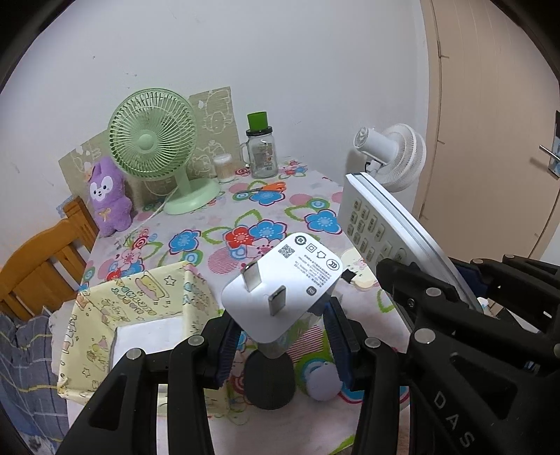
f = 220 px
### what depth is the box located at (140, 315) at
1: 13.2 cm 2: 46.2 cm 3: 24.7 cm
3

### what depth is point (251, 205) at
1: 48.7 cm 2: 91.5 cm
1

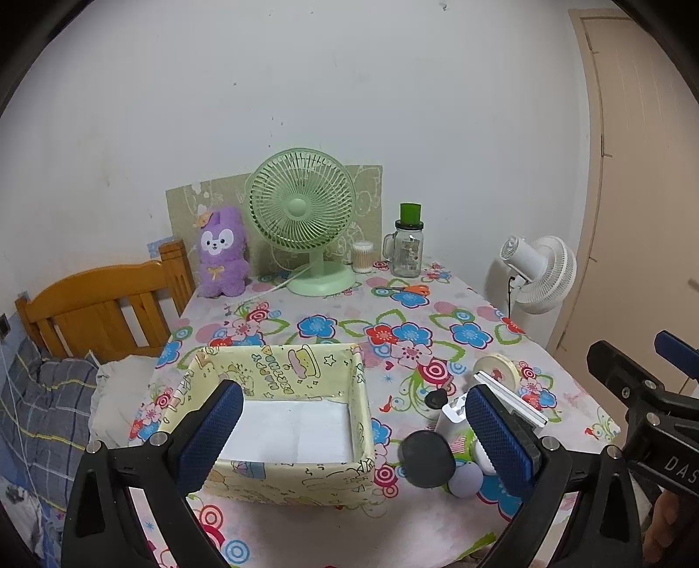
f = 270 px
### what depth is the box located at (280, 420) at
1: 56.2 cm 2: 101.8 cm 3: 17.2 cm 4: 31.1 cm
4

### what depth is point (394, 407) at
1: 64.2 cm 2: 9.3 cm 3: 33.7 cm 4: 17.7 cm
3

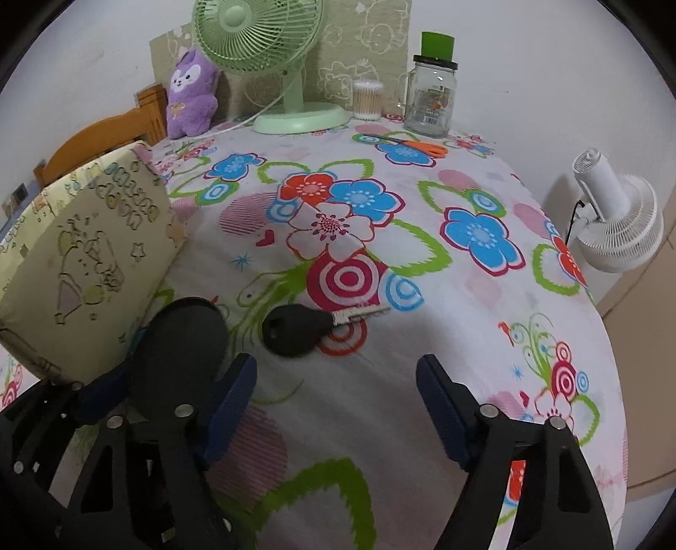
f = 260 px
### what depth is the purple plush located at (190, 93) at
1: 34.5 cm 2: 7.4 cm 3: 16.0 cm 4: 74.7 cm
1

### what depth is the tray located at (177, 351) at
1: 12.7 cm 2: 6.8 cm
1

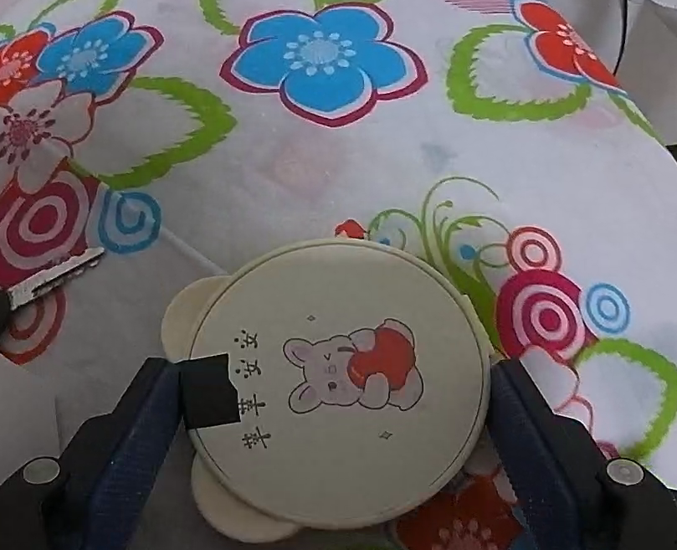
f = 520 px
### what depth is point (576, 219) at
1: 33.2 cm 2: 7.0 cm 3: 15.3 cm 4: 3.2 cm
3

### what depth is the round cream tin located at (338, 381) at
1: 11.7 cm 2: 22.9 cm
1

